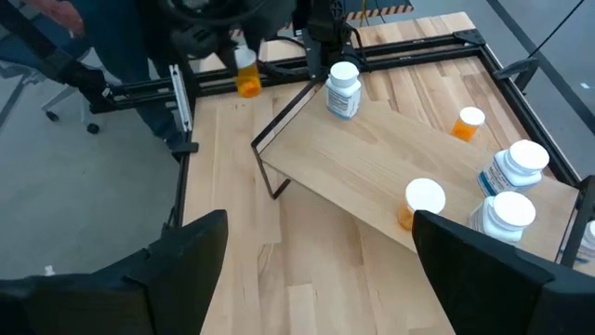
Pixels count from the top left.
Give the horizontal offset in the image from the fingertips to the white-capped bottle at (503,215). (in cm) Reply in plain English. About 20.6 cm to the right.
Report the horizontal and vertical correction that brings the gripper in line with the white bottle at (344,85). (in cm) Reply in plain English. 6.1 cm to the right and 1.5 cm up should do it.
From the wrist camera's point of view, how high or low is the orange-bodied bottle at (248,87) relative to the gripper's aim, in cm? Reply in plain English. Should be 0.7 cm up.
How far is the orange-bodied bottle at (248,87) in front of your fingers, counting only the gripper's forward direction, in cm? Reply in plain English. That'd be 41.7 cm.
Would the gripper still be short of the white bottle at (344,85) after advancing 60 cm in the direction it points? no
Tell me the sideways distance I'd have to cover to line up with the orange-bodied bottle at (248,87). (in cm) Reply in plain English. Best guess: 8.9 cm to the left.
If we only count the gripper's forward direction, how far is the white-capped bottle at (503,215) from the fingertips, in cm? Reply in plain English. 17.9 cm in the pointing direction.
